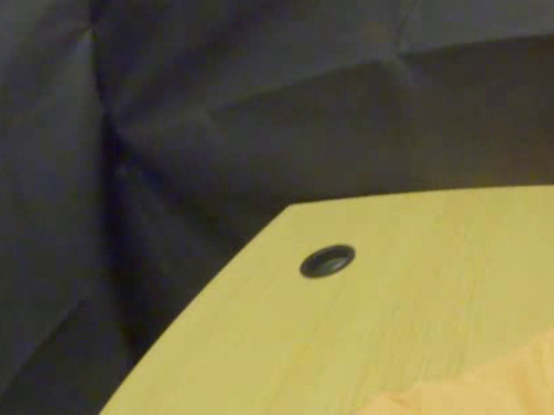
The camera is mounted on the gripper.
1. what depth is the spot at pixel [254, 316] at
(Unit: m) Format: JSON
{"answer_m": 0.392}
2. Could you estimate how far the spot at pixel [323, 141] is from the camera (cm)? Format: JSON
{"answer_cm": 58.8}
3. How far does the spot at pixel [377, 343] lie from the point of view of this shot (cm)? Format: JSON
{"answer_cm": 28.7}
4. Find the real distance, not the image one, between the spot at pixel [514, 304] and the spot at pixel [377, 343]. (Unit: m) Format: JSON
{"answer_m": 0.106}
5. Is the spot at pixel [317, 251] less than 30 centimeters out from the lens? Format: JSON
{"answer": false}
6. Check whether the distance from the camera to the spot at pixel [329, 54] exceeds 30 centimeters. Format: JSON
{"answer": true}
